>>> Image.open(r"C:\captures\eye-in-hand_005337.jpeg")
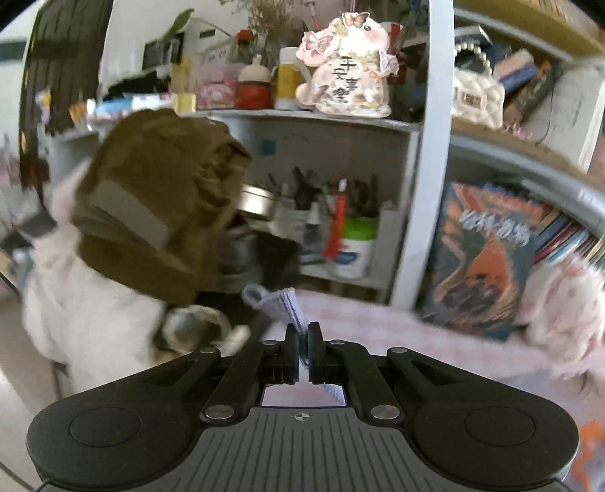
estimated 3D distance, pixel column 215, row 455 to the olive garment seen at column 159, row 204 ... 0.30 m
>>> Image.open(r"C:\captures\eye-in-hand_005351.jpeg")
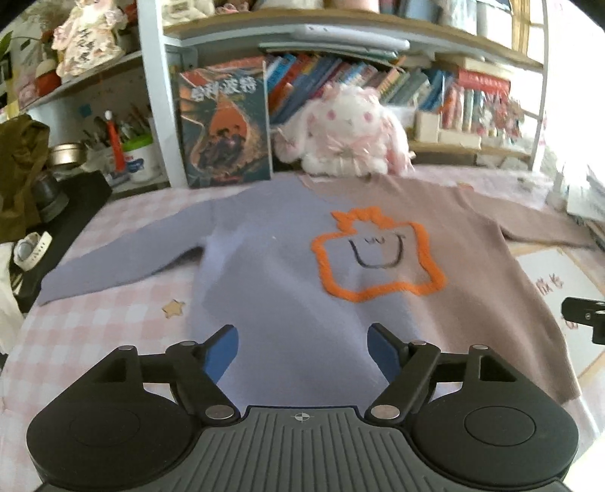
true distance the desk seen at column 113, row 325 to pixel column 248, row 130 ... 0.37 m
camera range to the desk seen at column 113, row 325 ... 0.25 m
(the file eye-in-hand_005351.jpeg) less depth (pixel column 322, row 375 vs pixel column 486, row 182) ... pixel column 322, row 375
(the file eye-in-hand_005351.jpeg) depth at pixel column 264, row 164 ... 0.47 m
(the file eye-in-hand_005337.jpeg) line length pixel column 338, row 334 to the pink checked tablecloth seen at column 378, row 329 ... 0.07 m
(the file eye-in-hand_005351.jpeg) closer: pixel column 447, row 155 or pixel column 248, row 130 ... pixel column 248, row 130
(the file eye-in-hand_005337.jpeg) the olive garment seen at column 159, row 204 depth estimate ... 0.29 m
